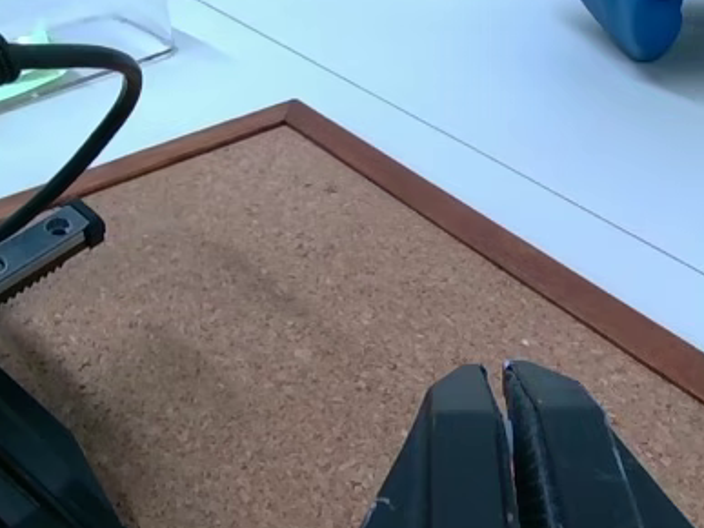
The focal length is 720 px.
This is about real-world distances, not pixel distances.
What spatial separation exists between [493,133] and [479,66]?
0.268ft

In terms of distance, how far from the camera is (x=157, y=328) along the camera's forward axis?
250 mm

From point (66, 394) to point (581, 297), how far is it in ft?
0.565

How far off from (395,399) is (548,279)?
78 millimetres

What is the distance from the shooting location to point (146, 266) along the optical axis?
278 millimetres

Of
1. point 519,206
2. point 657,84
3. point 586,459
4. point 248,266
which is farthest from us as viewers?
point 657,84

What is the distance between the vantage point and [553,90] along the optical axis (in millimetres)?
399

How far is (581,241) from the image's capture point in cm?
29.0

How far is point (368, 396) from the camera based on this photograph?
8.59 inches

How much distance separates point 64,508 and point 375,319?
0.376ft

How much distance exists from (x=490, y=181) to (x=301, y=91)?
13.8cm

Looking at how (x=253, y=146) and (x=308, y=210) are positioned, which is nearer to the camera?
(x=308, y=210)

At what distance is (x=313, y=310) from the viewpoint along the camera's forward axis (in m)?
0.251

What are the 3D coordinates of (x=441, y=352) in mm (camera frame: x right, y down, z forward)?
(29, 29, 231)

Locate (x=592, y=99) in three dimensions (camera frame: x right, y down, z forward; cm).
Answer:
(13.2, -9.0, 38.9)

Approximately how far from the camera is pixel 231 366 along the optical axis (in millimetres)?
233

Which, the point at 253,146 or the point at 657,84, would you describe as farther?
the point at 657,84

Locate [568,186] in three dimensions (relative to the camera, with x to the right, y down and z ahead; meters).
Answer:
(0.099, -0.035, 0.322)

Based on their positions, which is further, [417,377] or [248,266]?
[248,266]

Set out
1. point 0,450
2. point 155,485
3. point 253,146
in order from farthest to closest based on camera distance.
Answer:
point 253,146 → point 155,485 → point 0,450

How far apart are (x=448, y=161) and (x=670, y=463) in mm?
193

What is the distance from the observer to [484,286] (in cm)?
25.5

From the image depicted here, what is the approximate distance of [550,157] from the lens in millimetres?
343
